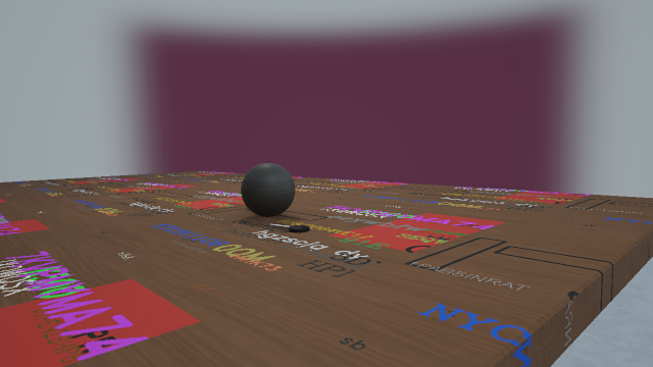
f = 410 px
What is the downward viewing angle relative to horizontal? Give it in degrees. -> 5
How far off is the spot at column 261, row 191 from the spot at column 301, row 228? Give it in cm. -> 9
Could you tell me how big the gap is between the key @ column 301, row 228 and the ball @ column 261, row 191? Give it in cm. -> 4
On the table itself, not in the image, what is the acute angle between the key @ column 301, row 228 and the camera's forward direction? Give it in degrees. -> 45
